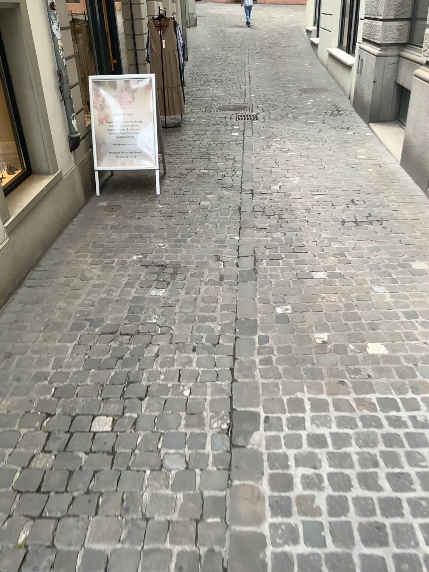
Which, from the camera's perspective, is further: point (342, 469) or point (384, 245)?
point (384, 245)

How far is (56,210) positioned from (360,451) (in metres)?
2.98

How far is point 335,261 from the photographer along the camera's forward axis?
335 centimetres

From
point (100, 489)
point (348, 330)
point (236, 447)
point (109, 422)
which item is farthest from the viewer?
point (348, 330)

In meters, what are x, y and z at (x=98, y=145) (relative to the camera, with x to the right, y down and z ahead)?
(-1.17, -1.37, 4.84)

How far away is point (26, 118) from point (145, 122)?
1.40 meters

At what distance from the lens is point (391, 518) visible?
162cm

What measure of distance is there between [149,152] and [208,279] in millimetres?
2108

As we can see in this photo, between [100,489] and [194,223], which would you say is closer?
[100,489]

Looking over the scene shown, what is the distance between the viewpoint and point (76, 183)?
4.53 meters

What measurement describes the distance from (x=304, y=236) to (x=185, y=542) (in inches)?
103

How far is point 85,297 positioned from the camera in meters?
3.02

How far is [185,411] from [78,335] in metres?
0.87

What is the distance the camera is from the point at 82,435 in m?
2.01

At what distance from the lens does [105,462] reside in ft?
6.17

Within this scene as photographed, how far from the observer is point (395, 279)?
121 inches

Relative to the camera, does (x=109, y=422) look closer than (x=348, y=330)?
Yes

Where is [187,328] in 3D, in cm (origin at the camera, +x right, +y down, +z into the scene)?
(-15, 28, 269)

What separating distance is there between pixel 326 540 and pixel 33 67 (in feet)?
11.9

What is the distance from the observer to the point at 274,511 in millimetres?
1663

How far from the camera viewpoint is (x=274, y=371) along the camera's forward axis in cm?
234

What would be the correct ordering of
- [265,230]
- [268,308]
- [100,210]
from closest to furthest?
[268,308], [265,230], [100,210]

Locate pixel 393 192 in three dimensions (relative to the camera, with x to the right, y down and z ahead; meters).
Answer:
(1.76, -0.86, 4.64)
